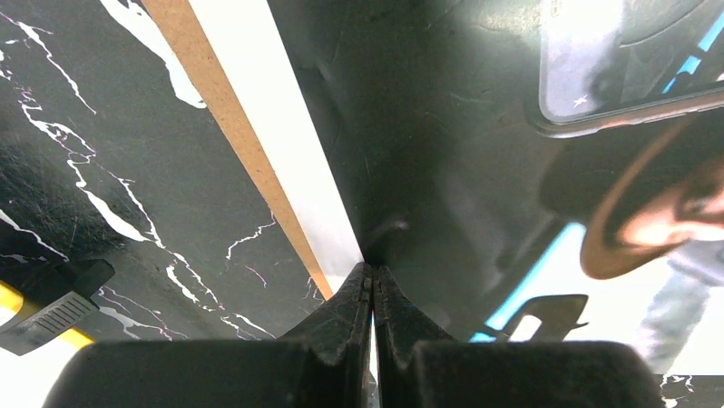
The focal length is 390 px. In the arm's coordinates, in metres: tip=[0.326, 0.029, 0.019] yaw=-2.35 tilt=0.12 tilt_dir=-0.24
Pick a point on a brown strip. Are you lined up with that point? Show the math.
Brown strip: pixel (236, 127)
Spot straight below the gripper: (371, 263)
Error right in the picture ≈ -0.039 m
Error up in the picture ≈ 0.057 m
Picture right, in the arm's axes = (cos(yaw), sin(yaw)) = (cos(-2.35), sin(-2.35)) = (-0.703, -0.711)
Picture up, in the arm's axes = (-sin(yaw), cos(yaw)) = (0.711, -0.703)
Move = error right × picture right + error up × picture up = -0.039 × (-0.703, -0.711) + 0.057 × (0.711, -0.703) = (0.068, -0.012) m
Target = tip + move = (0.326, 0.029) + (0.068, -0.012) = (0.394, 0.017) m
Length of the move = √(0.068² + (-0.012)²) = 0.069 m
Lined up (within 0.02 m)? 0.069 ≥ 0.02, so no
